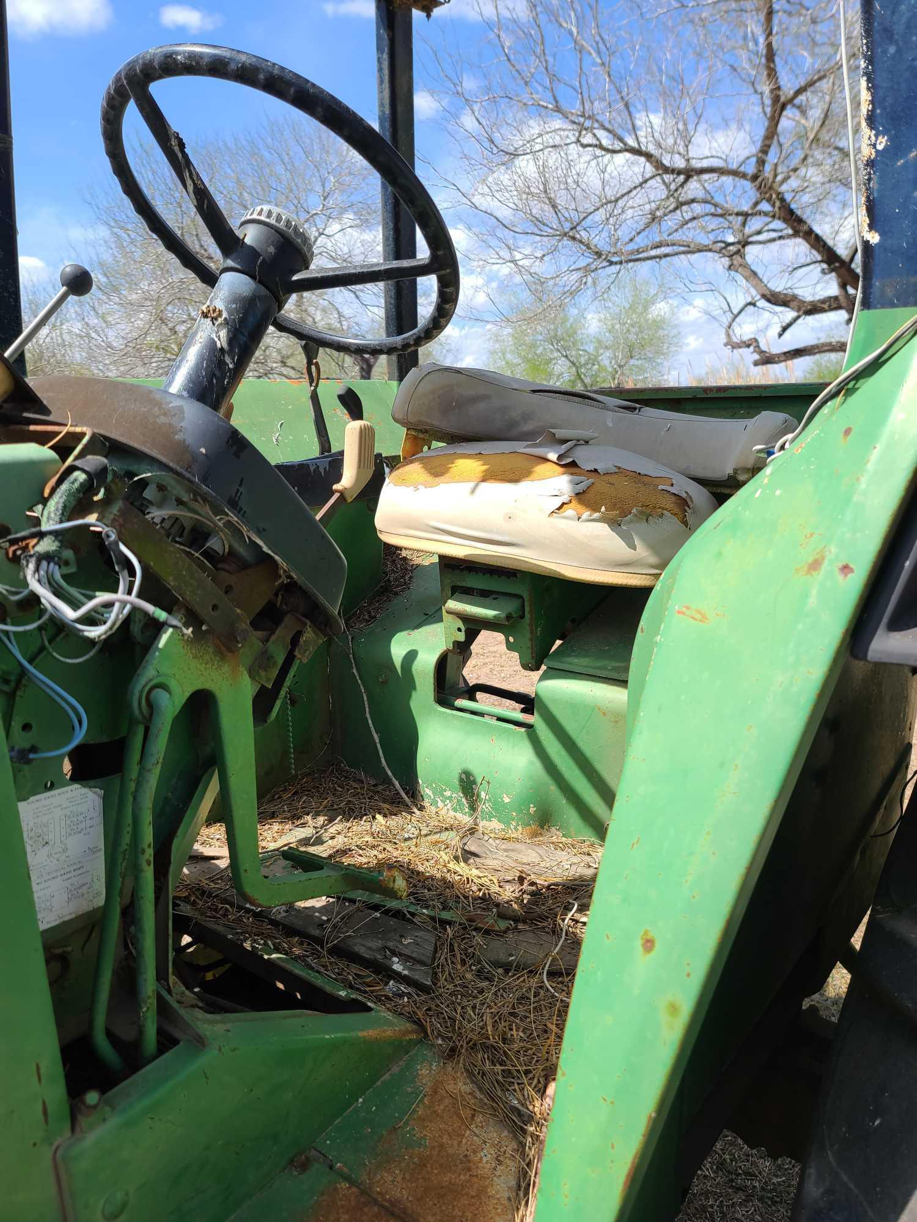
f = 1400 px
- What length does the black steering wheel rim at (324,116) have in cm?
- 42 cm
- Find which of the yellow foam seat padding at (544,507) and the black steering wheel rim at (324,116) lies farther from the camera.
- the yellow foam seat padding
